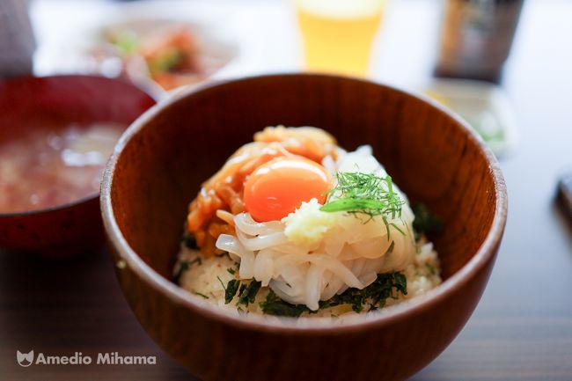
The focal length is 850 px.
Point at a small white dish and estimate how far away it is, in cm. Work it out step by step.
Pixel: (479, 109)
Endpoints: (436, 78), (517, 139)
Span in the image = sqrt((517 - 436)**2 + (139 - 78)**2) = 101 px
Physical span ~ 6.2 cm
Distance = focal length * physical span / span in the image = 850 * 6.2 / 101 = 52.2 cm
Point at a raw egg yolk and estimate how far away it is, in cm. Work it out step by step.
Pixel: (284, 187)
Endpoints: (245, 202), (326, 172)
Span in the image = sqrt((326 - 245)**2 + (202 - 172)**2) = 86 px
Physical span ~ 3.5 cm
Distance = focal length * physical span / span in the image = 850 * 3.5 / 86 = 34.6 cm
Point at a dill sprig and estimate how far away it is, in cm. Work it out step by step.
Pixel: (365, 197)
Endpoints: (330, 190), (401, 206)
Span in the image = sqrt((401 - 330)**2 + (206 - 190)**2) = 73 px
Physical span ~ 2.8 cm
Distance = focal length * physical span / span in the image = 850 * 2.8 / 73 = 32.6 cm
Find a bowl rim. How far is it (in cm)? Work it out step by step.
Pixel: (294, 323)
Endpoints: (104, 224), (498, 245)
Span in the image = sqrt((498 - 104)**2 + (245 - 224)**2) = 395 px
Physical span ~ 13.2 cm
Distance = focal length * physical span / span in the image = 850 * 13.2 / 395 = 28.4 cm
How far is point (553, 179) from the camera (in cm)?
45.1
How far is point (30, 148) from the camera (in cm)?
44.3
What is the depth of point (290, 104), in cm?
39.4
